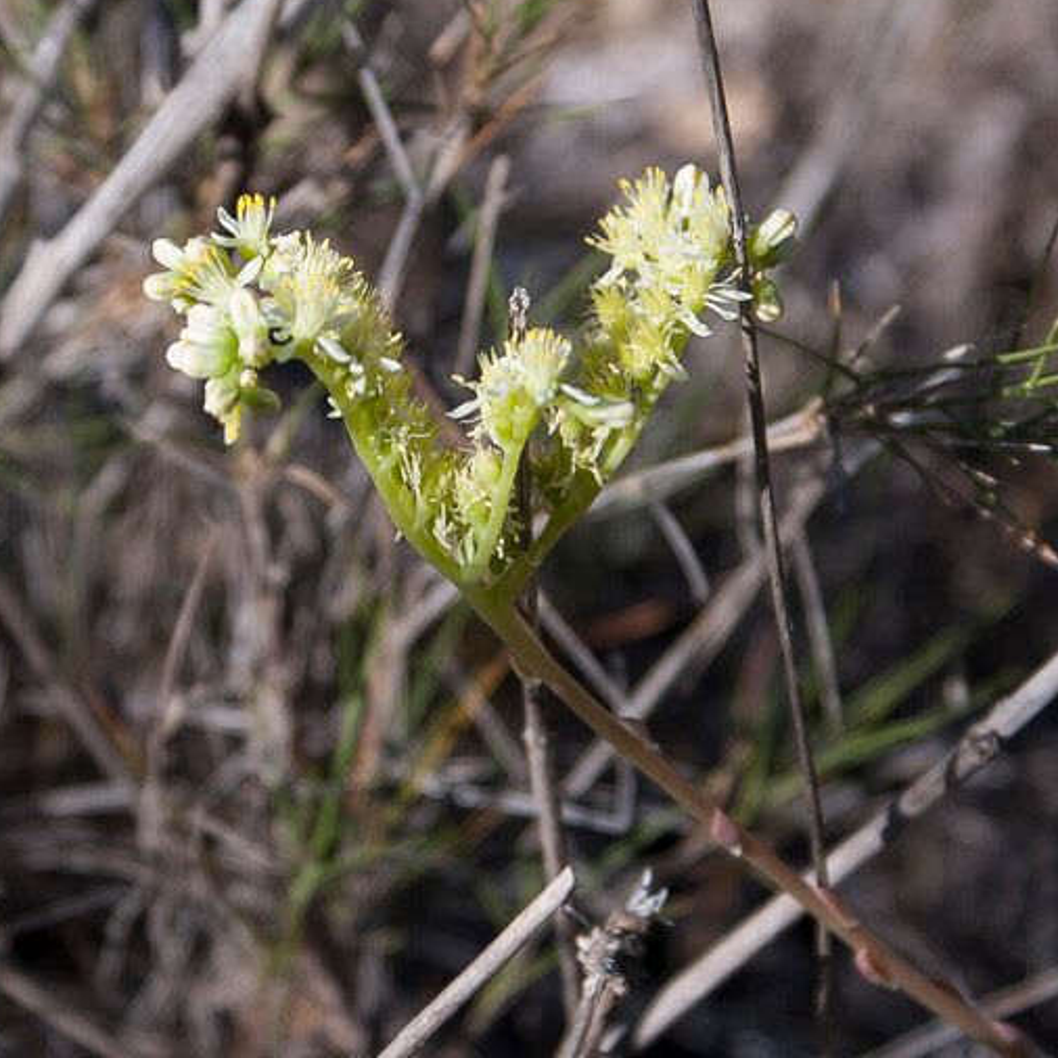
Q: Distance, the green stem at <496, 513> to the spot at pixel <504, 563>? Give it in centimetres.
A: 1.1 centimetres
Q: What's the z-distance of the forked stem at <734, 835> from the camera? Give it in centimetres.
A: 25.5 centimetres
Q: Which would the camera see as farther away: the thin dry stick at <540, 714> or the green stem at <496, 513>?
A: the thin dry stick
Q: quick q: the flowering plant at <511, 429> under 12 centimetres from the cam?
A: no
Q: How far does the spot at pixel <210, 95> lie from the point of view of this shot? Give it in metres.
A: 0.317 metres
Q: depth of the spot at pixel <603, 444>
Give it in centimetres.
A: 24.0 centimetres
